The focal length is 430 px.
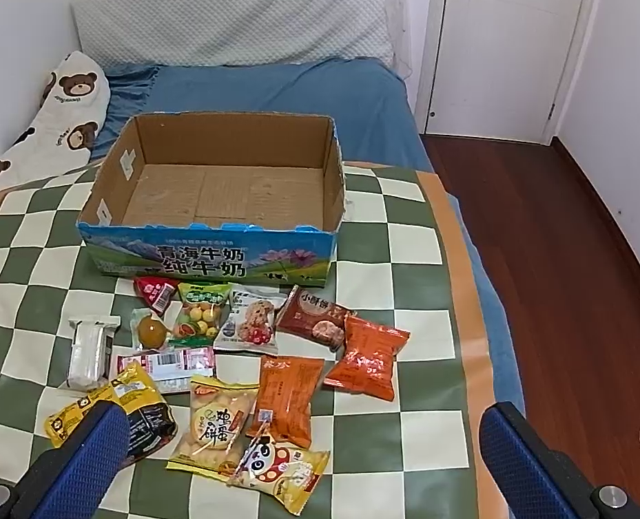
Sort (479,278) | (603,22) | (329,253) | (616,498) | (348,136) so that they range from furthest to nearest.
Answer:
(603,22), (348,136), (479,278), (329,253), (616,498)

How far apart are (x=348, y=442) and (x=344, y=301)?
197 millimetres

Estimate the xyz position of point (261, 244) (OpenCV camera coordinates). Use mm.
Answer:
(-73, -19, 527)

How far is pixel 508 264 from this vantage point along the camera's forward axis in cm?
165.0

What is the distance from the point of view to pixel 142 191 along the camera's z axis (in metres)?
0.68

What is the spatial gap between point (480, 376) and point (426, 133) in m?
2.04

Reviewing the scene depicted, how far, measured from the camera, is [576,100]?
199.9cm

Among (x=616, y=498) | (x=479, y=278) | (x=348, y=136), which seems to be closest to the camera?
(x=616, y=498)

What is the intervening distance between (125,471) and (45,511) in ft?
1.47

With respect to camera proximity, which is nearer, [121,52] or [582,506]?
[582,506]

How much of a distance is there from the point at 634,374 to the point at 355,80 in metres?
1.66

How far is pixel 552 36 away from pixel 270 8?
1.48 metres

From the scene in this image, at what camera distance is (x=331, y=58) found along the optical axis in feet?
6.12

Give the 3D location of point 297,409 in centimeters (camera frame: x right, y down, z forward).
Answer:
(-2.6, 17.9, 48.4)

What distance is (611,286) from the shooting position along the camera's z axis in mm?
1595

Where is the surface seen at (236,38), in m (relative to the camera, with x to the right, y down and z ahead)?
(-0.381, -1.045, 1.786)

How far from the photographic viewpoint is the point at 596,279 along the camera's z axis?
161.5 cm

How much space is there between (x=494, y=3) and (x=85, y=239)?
2.11m

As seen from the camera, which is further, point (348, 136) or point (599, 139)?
point (599, 139)

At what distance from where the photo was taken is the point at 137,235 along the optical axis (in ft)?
1.67

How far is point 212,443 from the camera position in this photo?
1.462 ft

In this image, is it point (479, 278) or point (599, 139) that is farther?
point (599, 139)

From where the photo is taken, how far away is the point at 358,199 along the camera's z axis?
2.308ft
